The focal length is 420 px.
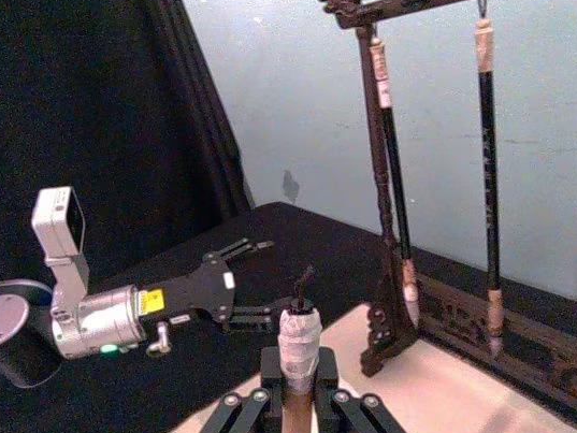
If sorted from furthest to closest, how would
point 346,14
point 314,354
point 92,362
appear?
point 92,362
point 346,14
point 314,354

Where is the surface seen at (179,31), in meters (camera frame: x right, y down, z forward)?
(-0.237, -0.404, 0.922)

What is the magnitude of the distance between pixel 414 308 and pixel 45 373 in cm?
35.9

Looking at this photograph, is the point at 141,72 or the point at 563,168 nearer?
the point at 563,168

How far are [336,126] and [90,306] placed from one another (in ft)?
1.50

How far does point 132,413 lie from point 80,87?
0.66 m

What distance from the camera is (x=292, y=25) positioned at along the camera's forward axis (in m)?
0.66

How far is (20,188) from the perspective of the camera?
0.81m

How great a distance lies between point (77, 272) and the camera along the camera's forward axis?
344mm

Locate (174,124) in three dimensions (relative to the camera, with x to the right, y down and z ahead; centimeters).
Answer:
(-26.4, -21.4, 97.8)

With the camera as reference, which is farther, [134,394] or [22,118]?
[22,118]

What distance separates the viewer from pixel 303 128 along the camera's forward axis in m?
0.77

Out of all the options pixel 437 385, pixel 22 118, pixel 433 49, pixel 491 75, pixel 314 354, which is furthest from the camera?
pixel 22 118

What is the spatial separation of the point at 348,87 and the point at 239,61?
1.018 ft

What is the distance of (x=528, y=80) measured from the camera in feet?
1.36

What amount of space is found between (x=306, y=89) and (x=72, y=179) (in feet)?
1.70

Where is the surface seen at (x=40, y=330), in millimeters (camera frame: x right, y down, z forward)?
(-231, 106, 383)

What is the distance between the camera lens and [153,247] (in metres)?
0.99

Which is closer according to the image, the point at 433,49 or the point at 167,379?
the point at 433,49

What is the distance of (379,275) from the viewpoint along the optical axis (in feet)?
1.98

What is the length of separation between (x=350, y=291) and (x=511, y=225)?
21.7 cm

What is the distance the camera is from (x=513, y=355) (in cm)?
40.3

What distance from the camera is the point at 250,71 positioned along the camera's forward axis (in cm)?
82.3
